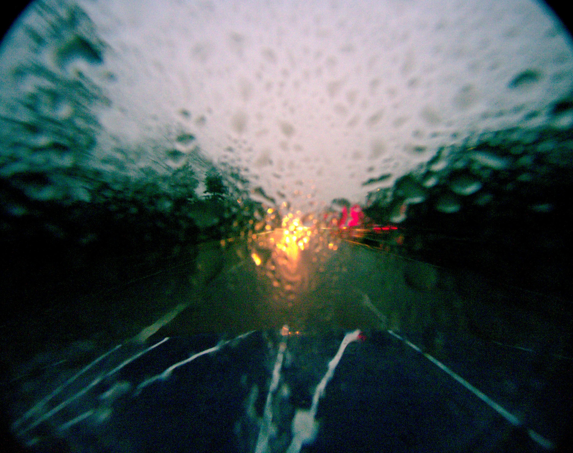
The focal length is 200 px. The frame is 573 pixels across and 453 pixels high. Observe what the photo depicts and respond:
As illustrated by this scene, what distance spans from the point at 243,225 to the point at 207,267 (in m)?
45.7

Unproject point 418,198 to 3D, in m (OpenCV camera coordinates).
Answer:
(24.90, -5.84, 38.29)

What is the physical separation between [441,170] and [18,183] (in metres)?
51.1

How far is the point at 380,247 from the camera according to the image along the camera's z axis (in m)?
13.3

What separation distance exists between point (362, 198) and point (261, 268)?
1616 cm

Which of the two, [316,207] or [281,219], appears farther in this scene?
[316,207]

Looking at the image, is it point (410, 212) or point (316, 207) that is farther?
point (410, 212)

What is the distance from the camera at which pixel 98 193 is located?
38.1 meters

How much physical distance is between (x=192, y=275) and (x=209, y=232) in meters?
26.8

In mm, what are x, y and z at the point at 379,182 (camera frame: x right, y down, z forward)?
(9147, -4645, 20078)

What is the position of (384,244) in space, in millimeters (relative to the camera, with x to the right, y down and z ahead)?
(6774, 1065, 14021)

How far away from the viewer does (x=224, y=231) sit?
1745 inches

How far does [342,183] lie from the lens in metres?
21.3

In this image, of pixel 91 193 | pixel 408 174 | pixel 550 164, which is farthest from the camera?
pixel 408 174

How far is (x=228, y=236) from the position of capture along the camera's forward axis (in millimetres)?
40168

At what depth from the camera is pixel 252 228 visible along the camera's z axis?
2522 inches

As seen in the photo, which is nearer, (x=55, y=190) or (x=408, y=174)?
(x=55, y=190)

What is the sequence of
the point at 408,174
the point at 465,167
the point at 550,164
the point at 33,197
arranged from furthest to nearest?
the point at 408,174 → the point at 465,167 → the point at 550,164 → the point at 33,197

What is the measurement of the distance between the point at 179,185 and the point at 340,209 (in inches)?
840

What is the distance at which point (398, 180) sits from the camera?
48.5 m

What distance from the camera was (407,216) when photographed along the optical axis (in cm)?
4438

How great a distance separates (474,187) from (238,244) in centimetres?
3438

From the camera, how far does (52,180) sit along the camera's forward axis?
752 centimetres
